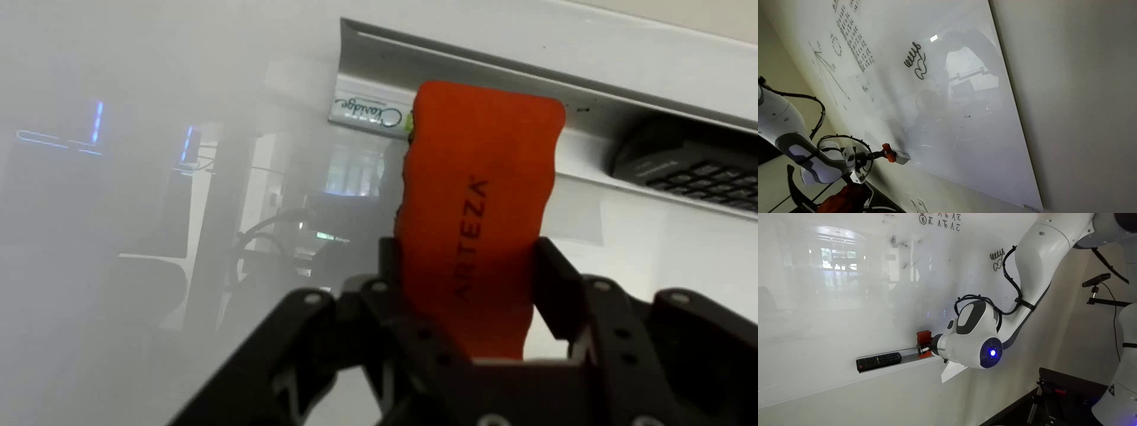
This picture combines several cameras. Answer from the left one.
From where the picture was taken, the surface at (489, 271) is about 6.3 inches away.
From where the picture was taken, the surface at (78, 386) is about 9.8 inches away.
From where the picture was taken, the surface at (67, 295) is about 9.7 inches away.
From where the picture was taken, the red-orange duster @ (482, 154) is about 6.1 inches away.
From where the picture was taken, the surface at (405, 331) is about 3.8 inches away.
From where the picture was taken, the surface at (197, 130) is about 9.7 inches away.
